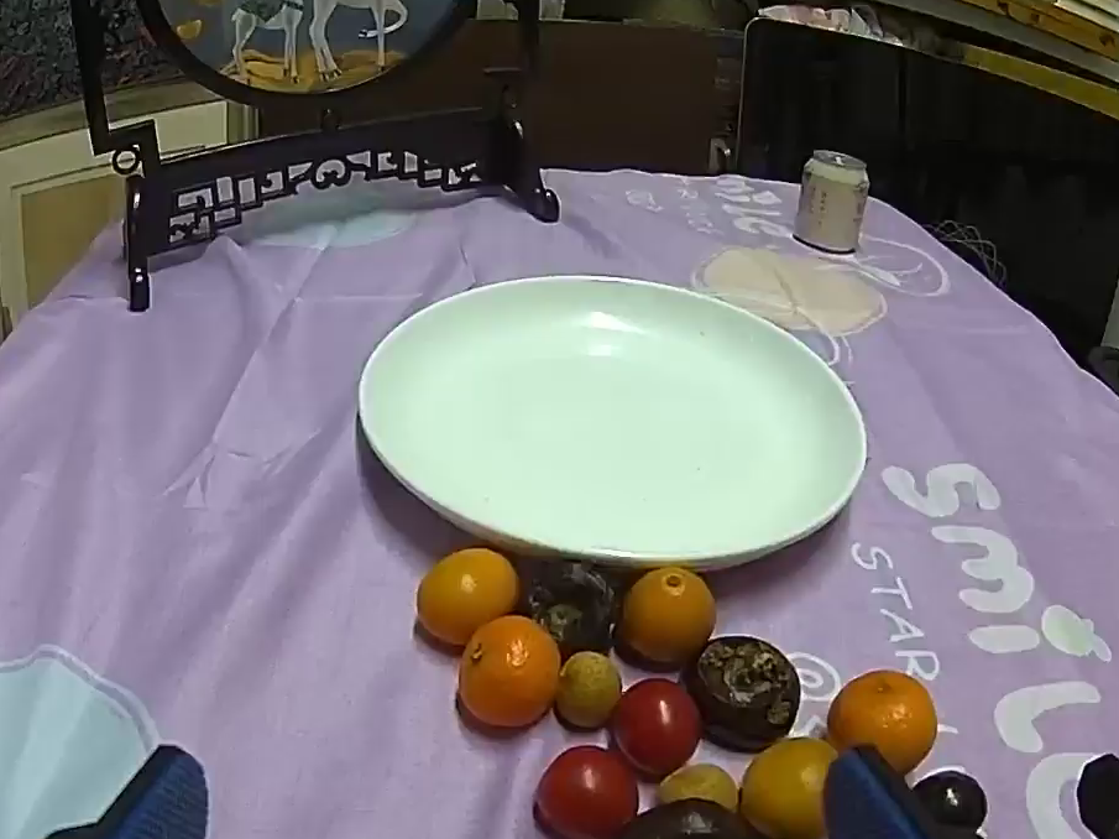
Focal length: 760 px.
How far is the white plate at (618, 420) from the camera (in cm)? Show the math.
Actual size: about 25.4 cm
Opposite edges: (359, 386), (866, 453)
Size in pixels = sqrt((866 - 359)^2 + (453 - 386)^2) = 511 px
Depth = focal length * actual size / size in pixels = 760 * 25.4 / 511 = 37.8 cm
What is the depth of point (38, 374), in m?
0.449
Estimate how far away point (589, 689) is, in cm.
25.7
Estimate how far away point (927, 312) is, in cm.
54.2
